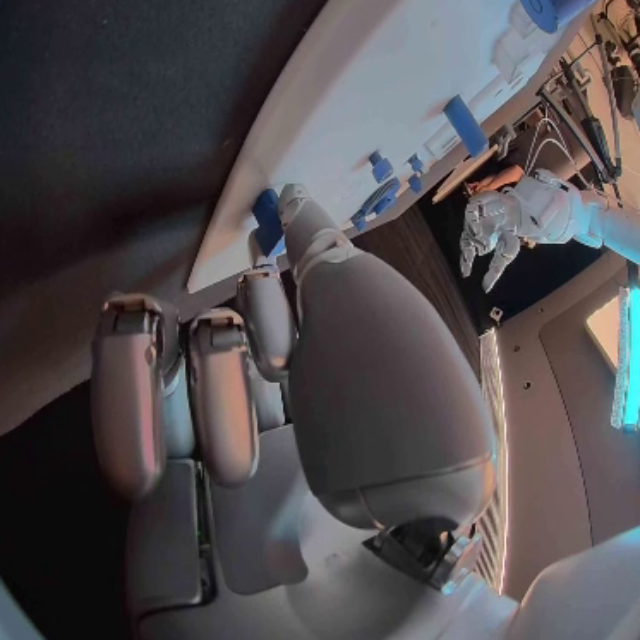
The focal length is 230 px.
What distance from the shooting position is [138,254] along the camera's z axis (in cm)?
9.1

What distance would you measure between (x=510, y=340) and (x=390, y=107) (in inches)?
116.72

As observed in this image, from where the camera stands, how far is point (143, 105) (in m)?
0.04

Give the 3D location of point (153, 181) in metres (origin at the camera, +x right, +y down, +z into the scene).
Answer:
(-0.062, -0.039, 0.066)

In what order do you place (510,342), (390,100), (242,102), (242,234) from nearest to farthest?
(242,102)
(390,100)
(242,234)
(510,342)

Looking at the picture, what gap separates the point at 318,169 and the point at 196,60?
0.08m

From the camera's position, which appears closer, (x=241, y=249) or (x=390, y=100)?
(x=390, y=100)

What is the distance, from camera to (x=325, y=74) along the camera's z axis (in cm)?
5.8

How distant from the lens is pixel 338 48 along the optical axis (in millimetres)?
51

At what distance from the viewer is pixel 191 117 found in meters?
0.06

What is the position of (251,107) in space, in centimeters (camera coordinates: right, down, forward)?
(-2.6, -6.3, 6.9)

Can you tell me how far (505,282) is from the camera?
2.26 m

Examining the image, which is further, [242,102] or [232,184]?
[232,184]

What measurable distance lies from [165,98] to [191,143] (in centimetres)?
2.1

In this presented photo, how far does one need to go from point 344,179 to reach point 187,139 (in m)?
0.11

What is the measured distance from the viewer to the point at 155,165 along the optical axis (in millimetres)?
61

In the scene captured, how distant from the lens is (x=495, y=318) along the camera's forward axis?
2.40 meters

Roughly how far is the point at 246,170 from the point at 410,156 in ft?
0.71

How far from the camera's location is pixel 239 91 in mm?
60

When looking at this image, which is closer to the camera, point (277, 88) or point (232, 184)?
point (277, 88)

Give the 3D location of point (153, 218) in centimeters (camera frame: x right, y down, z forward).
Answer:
(-7.3, -3.4, 8.1)

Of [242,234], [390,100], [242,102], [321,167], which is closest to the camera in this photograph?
[242,102]

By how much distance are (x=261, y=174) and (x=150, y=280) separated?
8.7 centimetres
